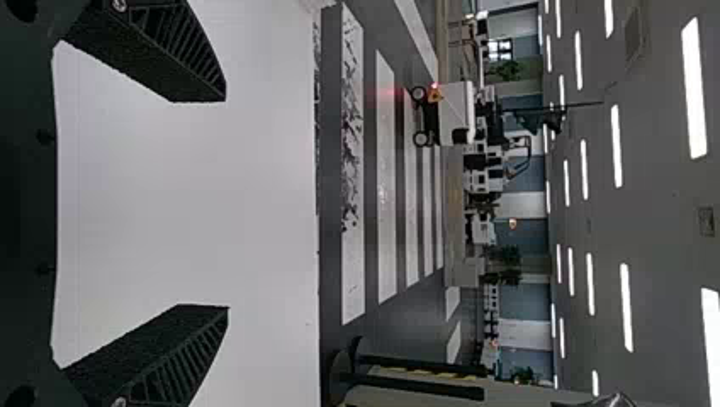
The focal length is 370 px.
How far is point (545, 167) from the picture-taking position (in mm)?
12395

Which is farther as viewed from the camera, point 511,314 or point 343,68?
point 511,314

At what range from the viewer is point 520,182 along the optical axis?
41.968ft

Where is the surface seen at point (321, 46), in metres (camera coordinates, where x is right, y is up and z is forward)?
(-0.273, 0.968, 2.289)

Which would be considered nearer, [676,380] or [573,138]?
[676,380]

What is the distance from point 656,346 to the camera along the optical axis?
4310 mm

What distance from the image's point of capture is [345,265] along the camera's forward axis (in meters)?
2.514

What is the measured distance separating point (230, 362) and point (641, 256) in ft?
18.859

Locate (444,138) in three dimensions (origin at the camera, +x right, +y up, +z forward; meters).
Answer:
(0.931, 0.760, 4.392)

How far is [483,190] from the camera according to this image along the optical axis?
896.0cm

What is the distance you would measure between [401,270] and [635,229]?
135.39 inches

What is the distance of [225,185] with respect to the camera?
398mm

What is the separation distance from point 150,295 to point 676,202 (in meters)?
4.776

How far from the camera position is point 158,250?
0.320m

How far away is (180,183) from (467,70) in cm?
924.1

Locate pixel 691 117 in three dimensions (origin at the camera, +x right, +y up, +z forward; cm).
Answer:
(295.4, 76.4, 331.4)

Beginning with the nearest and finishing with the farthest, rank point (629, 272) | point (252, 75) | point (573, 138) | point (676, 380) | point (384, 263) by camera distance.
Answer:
1. point (252, 75)
2. point (384, 263)
3. point (676, 380)
4. point (629, 272)
5. point (573, 138)

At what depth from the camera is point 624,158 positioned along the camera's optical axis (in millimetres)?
5288

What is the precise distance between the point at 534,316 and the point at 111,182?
1424.9cm

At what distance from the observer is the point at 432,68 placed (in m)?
5.819

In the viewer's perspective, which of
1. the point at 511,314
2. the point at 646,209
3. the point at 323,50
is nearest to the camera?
the point at 323,50

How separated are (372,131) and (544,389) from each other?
2.296 meters

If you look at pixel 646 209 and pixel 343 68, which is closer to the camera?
pixel 343 68
